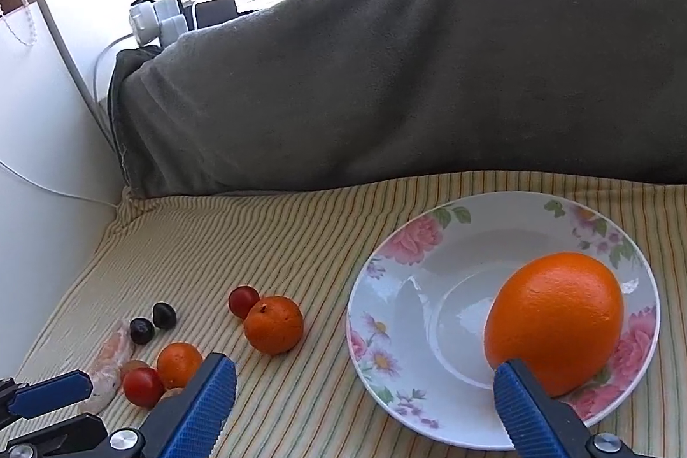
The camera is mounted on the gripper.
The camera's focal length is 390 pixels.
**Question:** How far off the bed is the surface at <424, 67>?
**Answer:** 10.9 centimetres

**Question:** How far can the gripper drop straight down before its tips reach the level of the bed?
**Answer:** 8.4 centimetres

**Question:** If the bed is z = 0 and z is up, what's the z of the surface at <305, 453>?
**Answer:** 0.0 centimetres

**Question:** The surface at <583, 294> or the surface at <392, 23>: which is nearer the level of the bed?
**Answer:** the surface at <583, 294>

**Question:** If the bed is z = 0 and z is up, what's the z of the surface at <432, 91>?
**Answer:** 8.8 centimetres

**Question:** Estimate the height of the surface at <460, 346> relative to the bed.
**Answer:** 0.0 centimetres

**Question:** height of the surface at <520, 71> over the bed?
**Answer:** 9.7 centimetres

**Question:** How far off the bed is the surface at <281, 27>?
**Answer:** 17.0 centimetres

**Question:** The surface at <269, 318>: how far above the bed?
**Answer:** 2.6 centimetres

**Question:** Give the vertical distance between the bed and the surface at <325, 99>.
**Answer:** 9.9 centimetres

